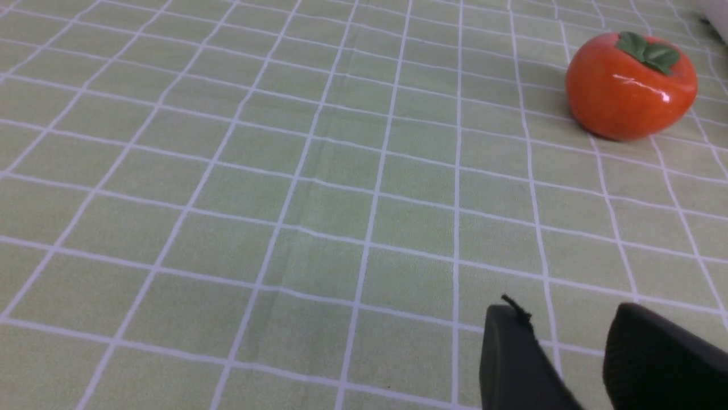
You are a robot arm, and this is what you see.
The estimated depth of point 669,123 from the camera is 0.343 meters.
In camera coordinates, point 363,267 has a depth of 0.246 meters.
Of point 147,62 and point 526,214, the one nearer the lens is point 526,214.
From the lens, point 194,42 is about 0.365 meters away.
